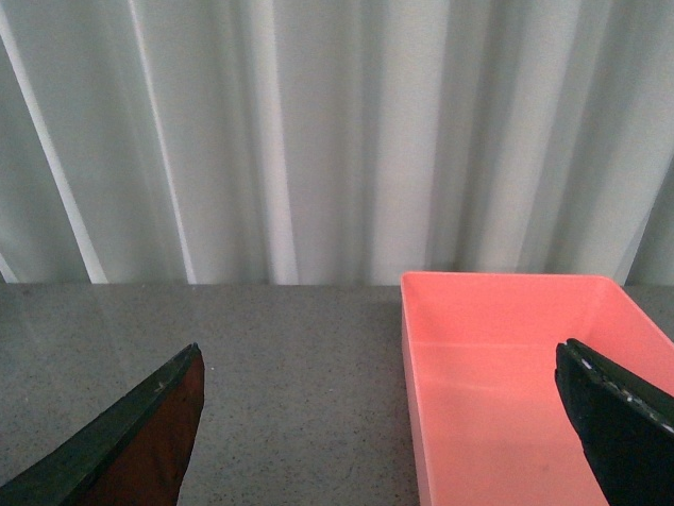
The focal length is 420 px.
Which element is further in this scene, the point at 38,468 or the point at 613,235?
the point at 613,235

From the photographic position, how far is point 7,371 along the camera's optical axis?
1.696 ft

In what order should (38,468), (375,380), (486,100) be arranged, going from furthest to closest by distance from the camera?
1. (486,100)
2. (375,380)
3. (38,468)

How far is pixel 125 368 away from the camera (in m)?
0.517

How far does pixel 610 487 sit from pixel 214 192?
611 millimetres

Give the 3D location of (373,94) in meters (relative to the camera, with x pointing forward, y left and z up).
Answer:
(0.550, -0.047, 0.206)

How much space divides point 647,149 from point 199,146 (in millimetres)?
587

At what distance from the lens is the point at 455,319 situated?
1.762 ft

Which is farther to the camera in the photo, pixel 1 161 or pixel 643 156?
pixel 1 161

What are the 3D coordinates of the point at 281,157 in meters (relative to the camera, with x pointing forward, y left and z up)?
(0.575, 0.076, 0.129)

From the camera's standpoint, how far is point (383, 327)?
0.581m

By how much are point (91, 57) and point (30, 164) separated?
20.0 cm

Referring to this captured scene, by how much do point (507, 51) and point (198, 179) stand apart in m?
0.440

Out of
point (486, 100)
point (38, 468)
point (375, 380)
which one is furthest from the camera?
point (486, 100)

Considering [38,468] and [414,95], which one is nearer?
[38,468]

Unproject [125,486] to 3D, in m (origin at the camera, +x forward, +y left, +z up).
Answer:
(0.069, 0.035, -0.039)

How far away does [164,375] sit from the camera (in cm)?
8.4

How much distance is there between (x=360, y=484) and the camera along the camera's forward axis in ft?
1.240

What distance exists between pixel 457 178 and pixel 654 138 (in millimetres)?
242

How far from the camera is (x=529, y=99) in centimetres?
51.9

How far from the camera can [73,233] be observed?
0.648 metres

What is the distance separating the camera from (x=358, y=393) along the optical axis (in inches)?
18.65

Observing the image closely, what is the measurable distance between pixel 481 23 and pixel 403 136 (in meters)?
0.160
